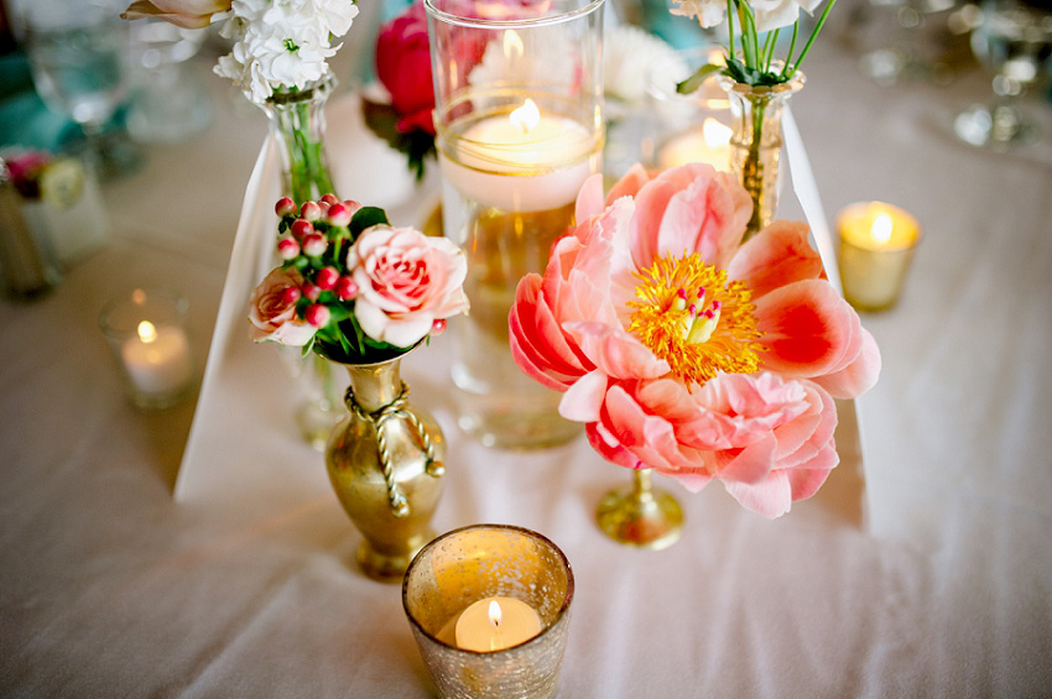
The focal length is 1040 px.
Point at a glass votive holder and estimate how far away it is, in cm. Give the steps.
Pixel: (686, 114)
Edges: (683, 50), (688, 162)
Size in pixels = sqrt((688 - 683)**2 + (162 - 50)**2) = 112 px
Actual size ~ 6.8 cm
Distance = focal length * actual size / size in pixels = 1040 * 6.8 / 112 = 63.1 cm
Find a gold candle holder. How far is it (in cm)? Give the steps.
Pixel: (875, 253)
Edges: (869, 309), (880, 202)
Size in pixels = sqrt((880 - 869)**2 + (309 - 202)**2) = 108 px
Actual size ~ 6.7 cm
Distance = focal length * actual size / size in pixels = 1040 * 6.7 / 108 = 64.5 cm
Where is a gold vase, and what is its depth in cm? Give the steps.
Pixel: (385, 469)
Edges: (378, 363), (395, 580)
Size in pixels = sqrt((395 - 378)**2 + (580 - 363)**2) = 218 px
Actual size ~ 10.1 cm
Distance = focal length * actual size / size in pixels = 1040 * 10.1 / 218 = 48.2 cm
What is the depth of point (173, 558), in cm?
52.2
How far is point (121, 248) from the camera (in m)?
0.732
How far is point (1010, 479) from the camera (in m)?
0.543
